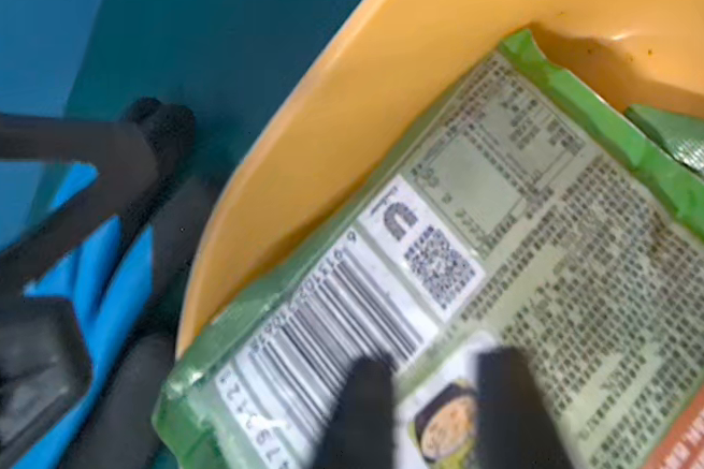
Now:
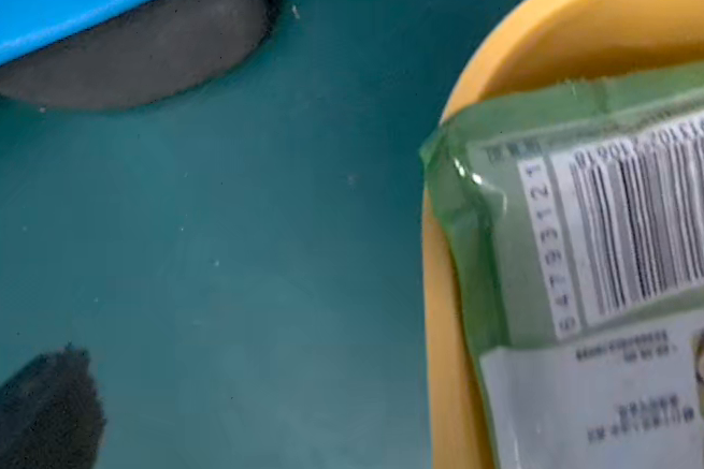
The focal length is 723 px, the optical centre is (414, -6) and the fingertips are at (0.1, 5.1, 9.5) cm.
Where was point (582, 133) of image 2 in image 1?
[259, 322]
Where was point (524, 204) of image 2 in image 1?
[227, 408]
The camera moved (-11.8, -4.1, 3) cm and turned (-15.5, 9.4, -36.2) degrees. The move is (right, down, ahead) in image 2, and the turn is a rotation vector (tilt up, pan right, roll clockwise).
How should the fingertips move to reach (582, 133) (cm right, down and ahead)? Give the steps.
Same point in image 1: (259, 322)
Lens distortion: small
Corrected for the turn = (259, 322) rotated by (15.5, -9.4, 36.2) degrees = (41, -55)
Disparity in x = 41 - 582 = -541 px
Pixels from centre = 41 - 414 = -373 px
Depth = (focal length * move right - pixels from centre * move ahead) / disparity = (723 * (-11.8) - (-373) * 3) / (-541) = (-8531.4 - (-1119)) / (-541) = -7412.4 / (-541) = 13.7 cm
Right of the camera = (x - centre x) * depth / focal length = (582 - 414) * 13.7 / 723 = 3.2 cm
Down from the camera = (y - centre y) * depth / focal length = (133 - (-6)) * 13.7 / 723 = 2.6 cm
From the fingertips = (right, down, depth) - fingertips = (3.2, 2.6, 13.7) - (0.1, 5.1, 9.5) = (3.1, -2.5, 4.2) cm
Between the fingers? no
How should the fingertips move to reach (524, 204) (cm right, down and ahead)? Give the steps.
Same point in image 1: (227, 408)
Lens distortion: small
Corrected for the turn = (227, 408) rotated by (15.5, -9.4, 36.2) degrees = (-31, -6)
Disparity in x = -31 - 524 = -555 px
Pixels from centre = -31 - 414 = -445 px
Depth = (focal length * move right - pixels from centre * move ahead) / disparity = (723 * (-11.8) - (-445) * 3) / (-555) = (-8531.4 - (-1335)) / (-555) = -7196.4 / (-555) = 13.0 cm
Right of the camera: about 2.0 cm
Down from the camera: about 3.5 cm
From the fingertips = (right, down, depth) - fingertips = (2.0, 3.5, 13.0) - (0.1, 5.1, 9.5) = (1.9, -1.6, 3.5) cm
Between the fingers? no
